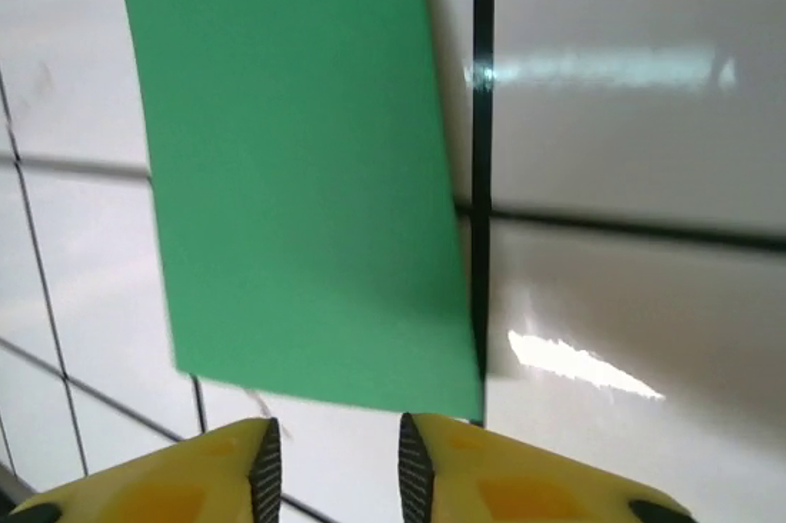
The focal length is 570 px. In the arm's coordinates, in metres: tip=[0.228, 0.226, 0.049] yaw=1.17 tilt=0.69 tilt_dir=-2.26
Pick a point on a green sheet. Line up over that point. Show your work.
Green sheet: pixel (276, 5)
Spot straight below the gripper: (454, 351)
Offset right in the picture ≈ -0.046 m
Offset up in the picture ≈ 0.074 m
Picture right, in the arm's axes = (cos(yaw), sin(yaw)) = (cos(1.17), sin(1.17)) = (0.390, 0.921)
Picture up, in the arm's axes = (-sin(yaw), cos(yaw)) = (-0.921, 0.390)
Move = offset right * picture right + offset up * picture up = -0.046 * (0.390, 0.921) + 0.074 * (-0.921, 0.390) = (-0.086, -0.014) m
Target = tip + move = (0.228, 0.226) + (-0.086, -0.014) = (0.142, 0.212) m
Distance to move = sqrt((-0.086)^2 + (-0.014)^2) = 0.087 m
Lined up already (within 0.02 m)? 0.087 >= 0.02, so no
